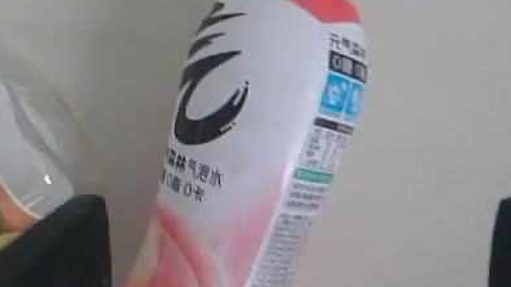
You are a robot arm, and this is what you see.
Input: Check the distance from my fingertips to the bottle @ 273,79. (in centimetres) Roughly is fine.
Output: 9 centimetres
